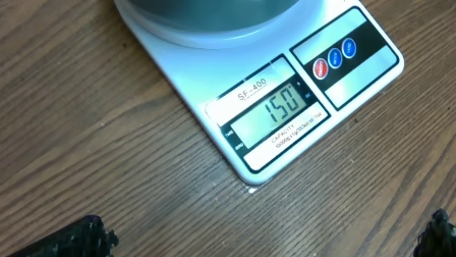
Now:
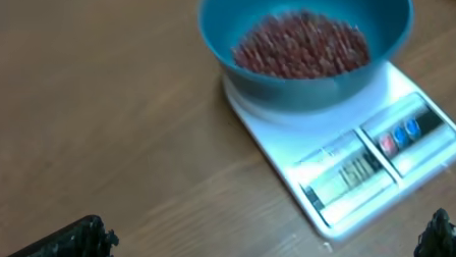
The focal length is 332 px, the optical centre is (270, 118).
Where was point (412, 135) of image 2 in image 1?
[350, 59]
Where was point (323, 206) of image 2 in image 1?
[247, 150]
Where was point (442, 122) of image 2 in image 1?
[383, 44]
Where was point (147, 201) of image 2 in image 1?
[18, 155]
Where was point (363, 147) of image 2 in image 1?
[295, 76]
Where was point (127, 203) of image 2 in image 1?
out of view
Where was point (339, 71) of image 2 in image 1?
out of view
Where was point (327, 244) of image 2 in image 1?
[251, 190]
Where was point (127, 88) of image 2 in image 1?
out of view
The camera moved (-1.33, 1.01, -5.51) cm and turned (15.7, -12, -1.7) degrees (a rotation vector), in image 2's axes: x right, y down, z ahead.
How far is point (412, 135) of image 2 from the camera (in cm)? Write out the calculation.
Same point in image 1: (350, 59)
Lens distortion: small
Corrected for the turn = (350, 59) rotated by (-15.7, 12, 1.7) degrees = (428, 154)
Shift in y = 154 - 135 = 19 px
Pixels from centre = 154 - 118 = 36 px
Depth = (focal length * move down - pixels from centre * move ahead) / shift = (332 * 1.01 - 36 * (-5.51)) / 19 = (335.32 - (-198.36)) / 19 = 533.68 / 19 = 28.1 cm
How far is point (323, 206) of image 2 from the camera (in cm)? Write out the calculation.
Same point in image 1: (247, 150)
Lens distortion: small
Corrected for the turn = (247, 150) rotated by (-15.7, 12, 1.7) degrees = (316, 248)
Shift in y = 248 - 206 = 42 px
Pixels from centre = 248 - 118 = 130 px
Depth = (focal length * move down - pixels from centre * move ahead) / shift = (332 * 1.01 - 130 * (-5.51)) / 42 = (335.32 - (-716.3)) / 42 = 1051.62 / 42 = 25.0 cm
